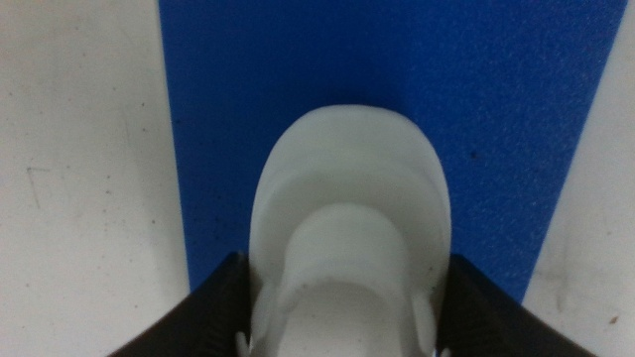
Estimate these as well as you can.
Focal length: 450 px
camera to point (394,186) distance pls
Answer in cm. No need to be exact. Answer in JSON. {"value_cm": 11}
So how far away from us is point (580,66) in this picture, in cm? No need to be exact. Answer in JSON. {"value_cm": 11}
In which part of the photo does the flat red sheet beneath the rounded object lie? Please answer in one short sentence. The flat sheet is blue rather than red, and it extends down from the top of the photo through the middle.
What distance separates the spot at (346,238) from the camera, in cm? No need to be exact. Answer in JSON. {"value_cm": 10}
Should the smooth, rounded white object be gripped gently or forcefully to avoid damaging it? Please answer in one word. Gently
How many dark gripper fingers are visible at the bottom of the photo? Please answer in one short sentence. Two dark gripper fingers are visible.
